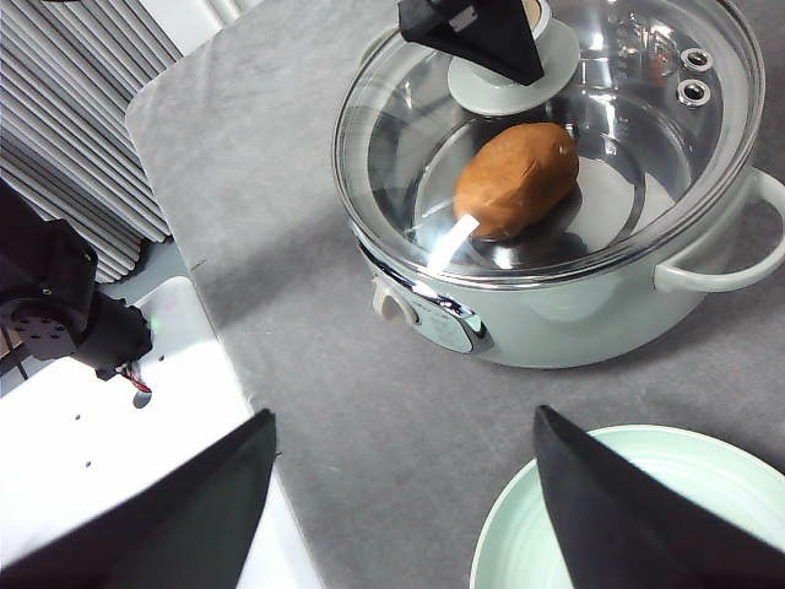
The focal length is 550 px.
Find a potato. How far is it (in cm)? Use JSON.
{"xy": [518, 179], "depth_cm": 34.4}
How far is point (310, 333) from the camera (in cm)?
46.7
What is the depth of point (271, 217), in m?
0.54
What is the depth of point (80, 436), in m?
0.49
